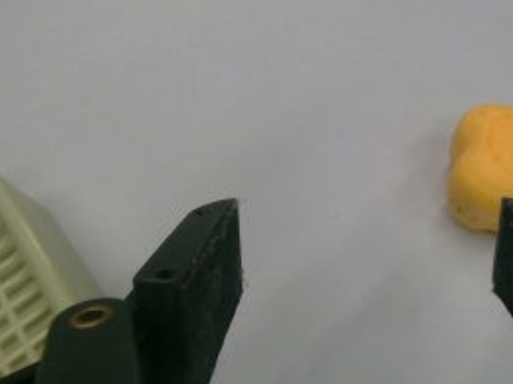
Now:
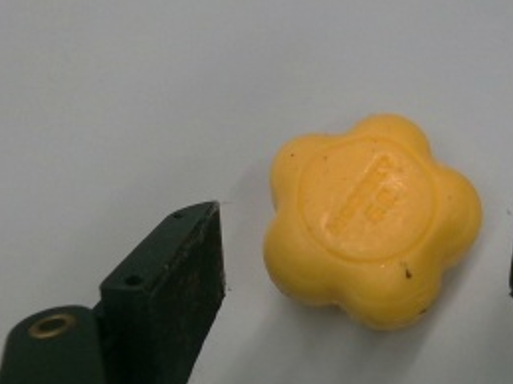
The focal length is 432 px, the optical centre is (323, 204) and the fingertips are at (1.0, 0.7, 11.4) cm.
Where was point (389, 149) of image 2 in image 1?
out of view
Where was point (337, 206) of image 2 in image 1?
out of view
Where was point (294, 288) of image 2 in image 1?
[477, 200]
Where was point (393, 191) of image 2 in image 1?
out of view
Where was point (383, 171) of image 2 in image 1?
out of view
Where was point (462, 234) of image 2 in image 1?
out of view
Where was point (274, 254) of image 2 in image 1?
[467, 172]
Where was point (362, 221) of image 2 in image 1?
out of view
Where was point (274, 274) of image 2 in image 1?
[461, 190]
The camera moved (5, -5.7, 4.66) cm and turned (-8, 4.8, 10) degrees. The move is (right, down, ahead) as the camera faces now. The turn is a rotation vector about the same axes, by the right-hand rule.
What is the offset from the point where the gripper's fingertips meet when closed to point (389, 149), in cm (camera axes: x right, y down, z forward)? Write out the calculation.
Same point in image 1: out of view, so can't triangulate
Estimated depth ≈ 12.5 cm
Right of the camera = (x − centre x) × depth / focal length = (389 − 323) × 12.5 / 432 = 1.9 cm
Down from the camera = (y − centre y) × depth / focal length = (149 − 204) × 12.5 / 432 = -1.6 cm
Offset = (right, down, depth) − fingertips = (1.9, -1.6, 12.5) − (1.0, 0.7, 11.4) = (0.9, -2.3, 1.1) cm
Between the fingers? no
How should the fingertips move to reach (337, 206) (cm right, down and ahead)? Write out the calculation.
Same point in image 1: out of view, so can't triangulate
Estimated depth ≈ 11.9 cm
Right of the camera = (x − centre x) × depth / focal length = (337 − 323) × 11.9 / 432 = 0.4 cm
Down from the camera = (y − centre y) × depth / focal length = (206 − 204) × 11.9 / 432 = 0.1 cm
Offset = (right, down, depth) − fingertips = (0.4, 0.1, 11.9) − (1.0, 0.7, 11.4) = (-0.6, -0.6, 0.5) cm
Between the fingers? maybe
